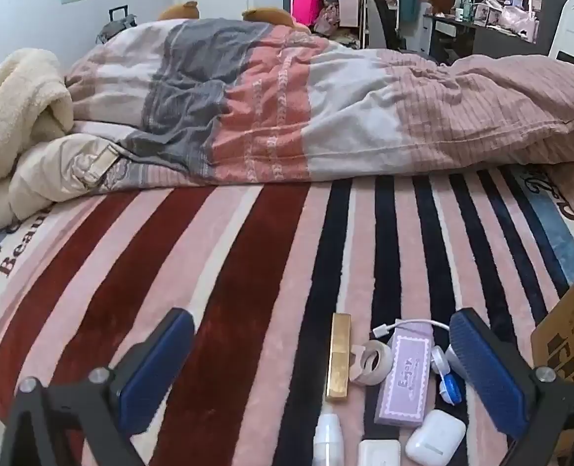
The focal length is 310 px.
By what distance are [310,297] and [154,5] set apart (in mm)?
3199

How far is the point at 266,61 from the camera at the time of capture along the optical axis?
1.729ft

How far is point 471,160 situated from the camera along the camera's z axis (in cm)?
42.1

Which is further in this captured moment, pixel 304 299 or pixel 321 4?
pixel 321 4

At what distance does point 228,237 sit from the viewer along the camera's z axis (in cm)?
39.6

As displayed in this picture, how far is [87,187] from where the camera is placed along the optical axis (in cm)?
46.7

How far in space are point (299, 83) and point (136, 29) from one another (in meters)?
0.410

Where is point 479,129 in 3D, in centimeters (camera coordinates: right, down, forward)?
(30.2, -16.5, 38.9)

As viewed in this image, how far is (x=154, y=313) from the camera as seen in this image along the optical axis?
0.307 m

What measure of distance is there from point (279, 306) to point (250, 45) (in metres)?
0.513

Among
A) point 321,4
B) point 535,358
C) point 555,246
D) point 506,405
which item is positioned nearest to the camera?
point 506,405

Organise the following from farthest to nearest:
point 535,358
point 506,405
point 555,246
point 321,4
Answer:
1. point 321,4
2. point 555,246
3. point 535,358
4. point 506,405

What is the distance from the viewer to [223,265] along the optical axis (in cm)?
35.9

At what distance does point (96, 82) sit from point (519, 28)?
66.89 inches

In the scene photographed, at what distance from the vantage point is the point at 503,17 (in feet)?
3.054

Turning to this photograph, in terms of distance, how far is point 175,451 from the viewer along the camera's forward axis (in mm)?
199

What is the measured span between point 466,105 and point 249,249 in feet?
1.377

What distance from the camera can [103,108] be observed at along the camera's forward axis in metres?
0.495

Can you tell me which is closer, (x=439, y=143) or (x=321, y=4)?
(x=439, y=143)

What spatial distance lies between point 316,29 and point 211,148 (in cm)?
225.8

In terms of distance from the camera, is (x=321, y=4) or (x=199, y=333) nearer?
(x=199, y=333)

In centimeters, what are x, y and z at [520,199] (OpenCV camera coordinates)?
(42.3, -5.9, 43.2)

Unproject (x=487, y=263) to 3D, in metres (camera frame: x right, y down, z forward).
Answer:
(0.262, 0.043, 0.336)
